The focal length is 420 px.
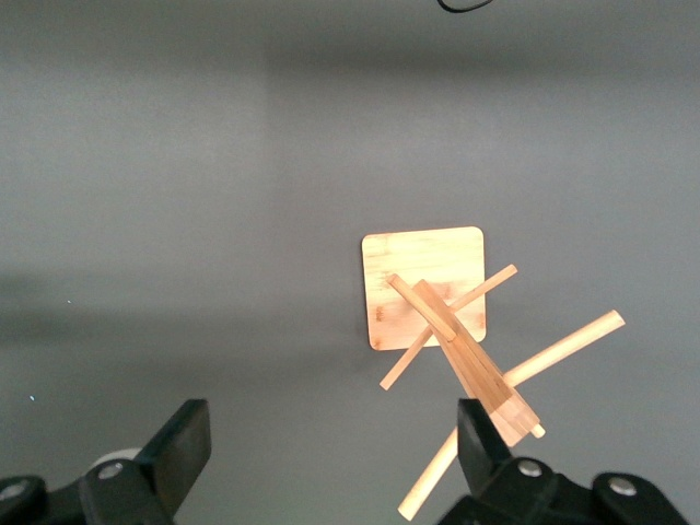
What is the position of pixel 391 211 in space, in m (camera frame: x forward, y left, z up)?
(0.563, -0.050, 0.070)

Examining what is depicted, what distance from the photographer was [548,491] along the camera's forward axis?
0.096m

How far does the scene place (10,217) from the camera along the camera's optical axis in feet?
1.845

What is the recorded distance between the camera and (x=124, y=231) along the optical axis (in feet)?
1.857

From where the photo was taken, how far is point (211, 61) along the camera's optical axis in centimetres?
53.3

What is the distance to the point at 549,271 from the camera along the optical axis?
0.578 metres

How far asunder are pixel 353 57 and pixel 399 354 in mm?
400

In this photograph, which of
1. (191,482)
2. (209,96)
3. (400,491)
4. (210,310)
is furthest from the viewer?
(400,491)

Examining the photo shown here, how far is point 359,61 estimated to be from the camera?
53.4 cm

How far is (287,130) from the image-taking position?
0.546 m

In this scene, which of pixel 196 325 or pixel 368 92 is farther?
pixel 196 325

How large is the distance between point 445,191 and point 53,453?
678mm

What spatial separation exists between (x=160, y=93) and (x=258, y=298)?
0.293 meters

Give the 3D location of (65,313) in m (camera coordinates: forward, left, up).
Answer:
(0.583, 0.401, -0.069)

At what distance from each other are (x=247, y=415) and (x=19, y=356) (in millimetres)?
332

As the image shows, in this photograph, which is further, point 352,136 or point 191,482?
point 352,136

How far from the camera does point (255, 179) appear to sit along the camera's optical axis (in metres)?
0.556

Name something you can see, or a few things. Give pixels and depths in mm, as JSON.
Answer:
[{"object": "rack", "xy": [455, 329], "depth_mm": 368}]
